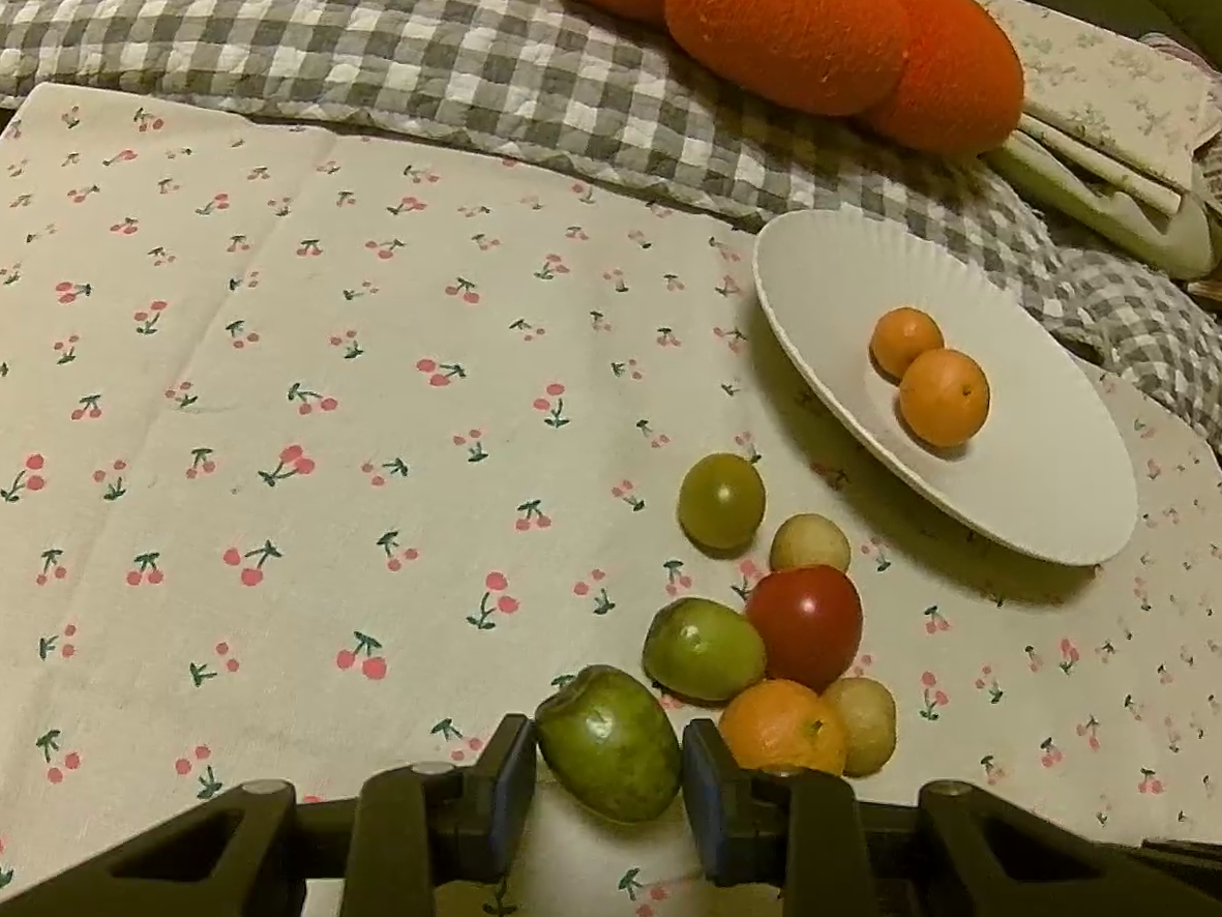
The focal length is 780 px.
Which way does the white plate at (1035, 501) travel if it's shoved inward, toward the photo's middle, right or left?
left
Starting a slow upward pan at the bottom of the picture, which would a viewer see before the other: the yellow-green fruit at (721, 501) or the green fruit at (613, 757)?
the green fruit
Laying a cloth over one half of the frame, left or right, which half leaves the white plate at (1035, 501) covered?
right
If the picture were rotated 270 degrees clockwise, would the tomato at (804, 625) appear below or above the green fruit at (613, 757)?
above
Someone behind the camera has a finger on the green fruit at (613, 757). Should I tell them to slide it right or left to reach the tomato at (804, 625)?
right
